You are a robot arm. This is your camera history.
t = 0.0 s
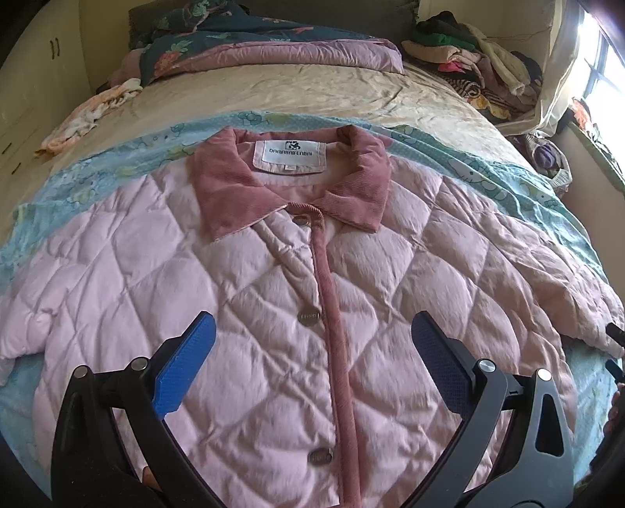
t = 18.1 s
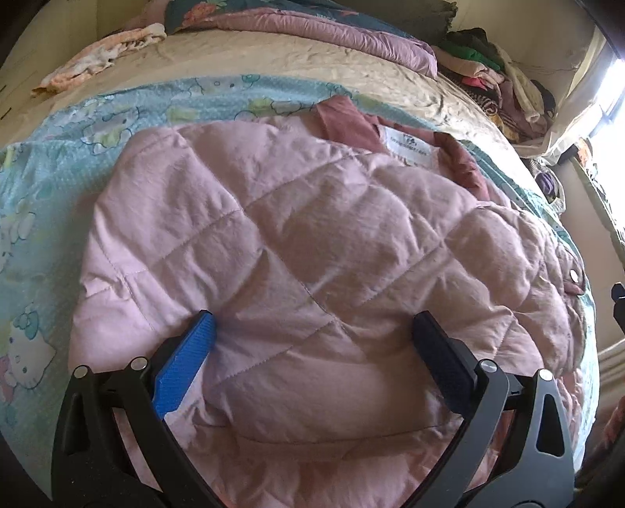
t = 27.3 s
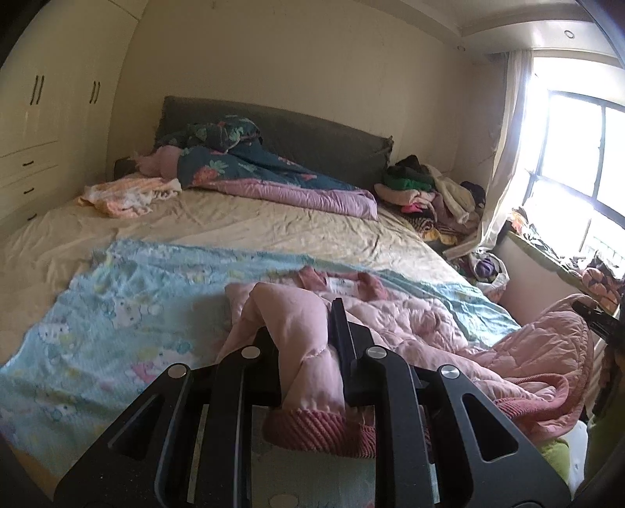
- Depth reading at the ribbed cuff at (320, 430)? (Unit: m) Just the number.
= 0.057
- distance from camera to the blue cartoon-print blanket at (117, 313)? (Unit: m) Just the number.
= 0.337
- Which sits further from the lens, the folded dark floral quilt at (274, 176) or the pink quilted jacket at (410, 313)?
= folded dark floral quilt
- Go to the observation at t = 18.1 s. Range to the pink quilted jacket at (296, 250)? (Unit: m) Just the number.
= 0.099
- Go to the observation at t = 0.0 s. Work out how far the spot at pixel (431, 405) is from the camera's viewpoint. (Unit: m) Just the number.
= 0.123
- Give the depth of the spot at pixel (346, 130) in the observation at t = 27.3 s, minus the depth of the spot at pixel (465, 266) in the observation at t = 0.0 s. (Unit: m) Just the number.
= 1.844
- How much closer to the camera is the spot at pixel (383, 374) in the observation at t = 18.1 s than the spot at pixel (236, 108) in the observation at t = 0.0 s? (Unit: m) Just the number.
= 0.355
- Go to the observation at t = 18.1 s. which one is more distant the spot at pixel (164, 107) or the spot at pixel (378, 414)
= spot at pixel (164, 107)
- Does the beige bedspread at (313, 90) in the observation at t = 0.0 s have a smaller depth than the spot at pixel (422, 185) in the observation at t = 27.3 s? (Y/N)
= Y
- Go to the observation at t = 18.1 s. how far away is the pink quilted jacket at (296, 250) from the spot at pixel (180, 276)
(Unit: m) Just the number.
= 0.050
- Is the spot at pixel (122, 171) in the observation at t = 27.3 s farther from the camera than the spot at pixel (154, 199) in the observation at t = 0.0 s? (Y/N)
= Y
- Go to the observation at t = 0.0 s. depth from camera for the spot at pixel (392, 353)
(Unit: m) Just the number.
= 0.150
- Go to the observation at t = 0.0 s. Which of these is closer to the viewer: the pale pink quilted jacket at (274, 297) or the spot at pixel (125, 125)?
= pale pink quilted jacket at (274, 297)
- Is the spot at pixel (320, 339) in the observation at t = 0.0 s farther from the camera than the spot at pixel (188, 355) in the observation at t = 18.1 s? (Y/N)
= Y
